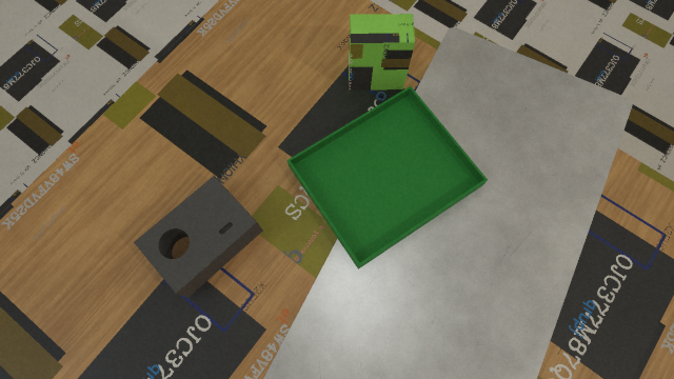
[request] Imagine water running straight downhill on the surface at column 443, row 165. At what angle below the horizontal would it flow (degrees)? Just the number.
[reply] 0
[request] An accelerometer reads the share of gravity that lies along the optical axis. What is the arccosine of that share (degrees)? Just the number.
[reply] 19
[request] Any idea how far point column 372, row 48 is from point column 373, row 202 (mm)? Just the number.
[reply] 137
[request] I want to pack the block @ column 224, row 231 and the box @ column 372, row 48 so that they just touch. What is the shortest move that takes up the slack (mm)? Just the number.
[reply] 159
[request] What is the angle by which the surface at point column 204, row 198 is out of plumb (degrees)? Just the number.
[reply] 90
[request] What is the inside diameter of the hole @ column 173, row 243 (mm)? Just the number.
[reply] 26
